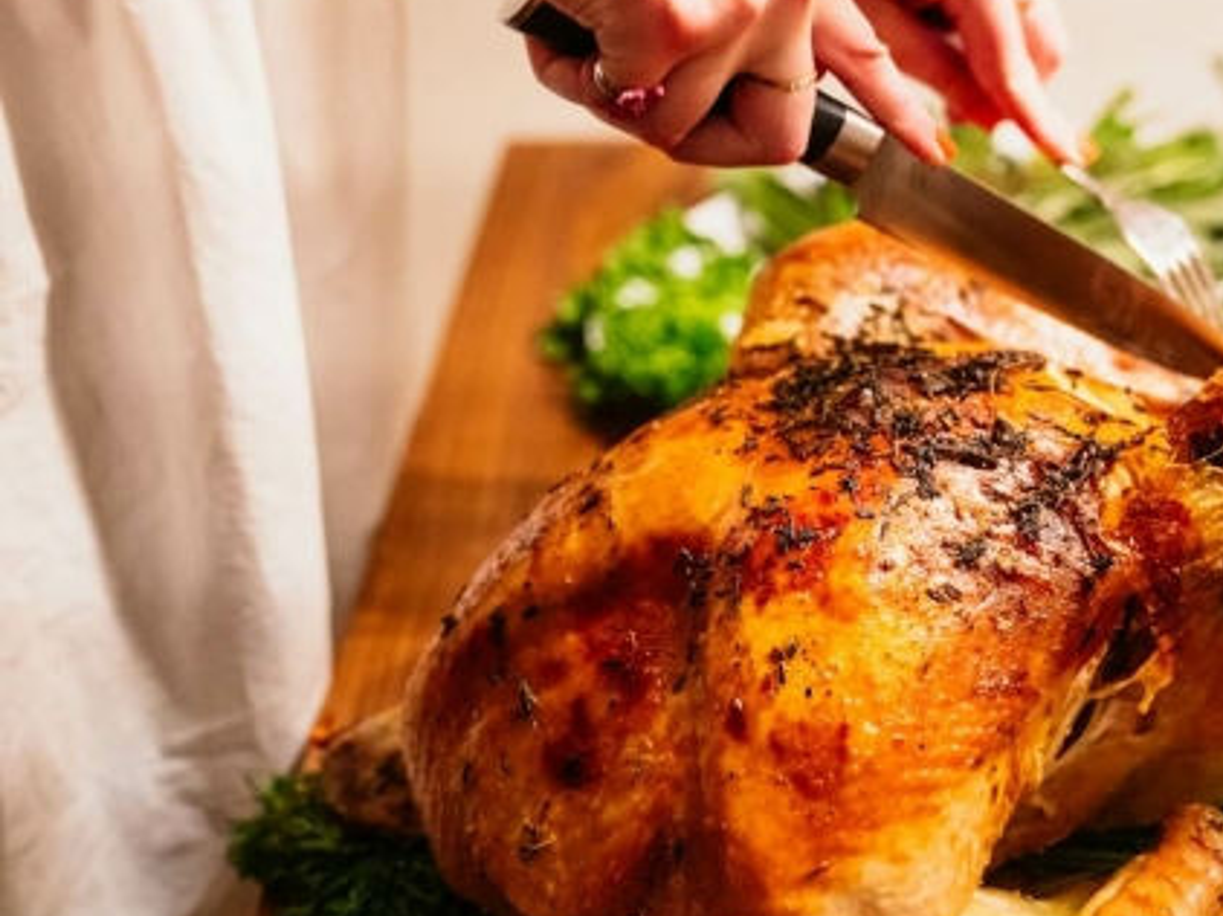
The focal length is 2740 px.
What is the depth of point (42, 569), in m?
1.064
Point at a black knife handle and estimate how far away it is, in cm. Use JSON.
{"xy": [586, 44], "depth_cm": 96.0}
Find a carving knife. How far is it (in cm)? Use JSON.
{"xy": [969, 230], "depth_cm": 105.0}
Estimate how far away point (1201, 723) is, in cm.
96.9
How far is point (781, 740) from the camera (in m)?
0.871
